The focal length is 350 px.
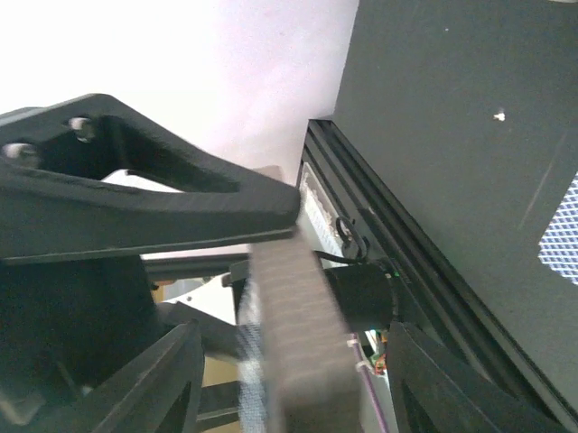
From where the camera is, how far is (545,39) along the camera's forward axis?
197 mm

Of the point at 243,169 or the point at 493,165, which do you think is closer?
the point at 243,169

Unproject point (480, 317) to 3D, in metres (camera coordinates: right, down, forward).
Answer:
(0.139, 0.071, 0.249)

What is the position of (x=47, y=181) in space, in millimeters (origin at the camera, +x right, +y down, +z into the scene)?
(-49, -7, 73)

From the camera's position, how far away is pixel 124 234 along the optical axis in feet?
0.246

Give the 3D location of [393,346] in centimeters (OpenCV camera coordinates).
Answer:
(2.8, 3.4, 9.1)

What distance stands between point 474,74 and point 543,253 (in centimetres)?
12.9

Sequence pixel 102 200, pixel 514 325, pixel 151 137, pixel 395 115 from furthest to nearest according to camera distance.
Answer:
pixel 395 115 > pixel 514 325 > pixel 151 137 > pixel 102 200

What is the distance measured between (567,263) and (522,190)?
1.92 inches

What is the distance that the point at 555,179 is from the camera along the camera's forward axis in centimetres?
19.4

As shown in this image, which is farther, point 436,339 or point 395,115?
point 395,115

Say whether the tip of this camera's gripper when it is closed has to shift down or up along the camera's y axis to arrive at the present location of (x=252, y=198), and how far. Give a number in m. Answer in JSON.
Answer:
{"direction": "up", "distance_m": 0.038}

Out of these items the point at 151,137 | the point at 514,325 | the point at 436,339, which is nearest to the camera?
the point at 151,137

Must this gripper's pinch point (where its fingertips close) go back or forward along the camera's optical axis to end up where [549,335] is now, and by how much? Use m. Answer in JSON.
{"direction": "forward", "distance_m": 0.105}

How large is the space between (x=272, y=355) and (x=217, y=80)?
49.2 cm

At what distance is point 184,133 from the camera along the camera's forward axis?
532 millimetres

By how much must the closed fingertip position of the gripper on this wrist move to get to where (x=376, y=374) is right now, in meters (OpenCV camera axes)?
(0.093, 0.133, 0.276)

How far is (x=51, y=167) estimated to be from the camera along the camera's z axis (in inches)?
3.56

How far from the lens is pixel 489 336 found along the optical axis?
0.805 feet

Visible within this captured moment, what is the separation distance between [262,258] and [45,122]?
2.72 inches

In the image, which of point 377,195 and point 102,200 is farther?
point 377,195

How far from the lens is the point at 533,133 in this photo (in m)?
0.205

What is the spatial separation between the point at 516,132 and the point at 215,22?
377mm

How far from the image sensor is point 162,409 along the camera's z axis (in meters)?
0.073

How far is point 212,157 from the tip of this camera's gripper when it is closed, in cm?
5.5

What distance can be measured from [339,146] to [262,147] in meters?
0.153

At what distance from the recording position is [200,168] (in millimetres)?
95
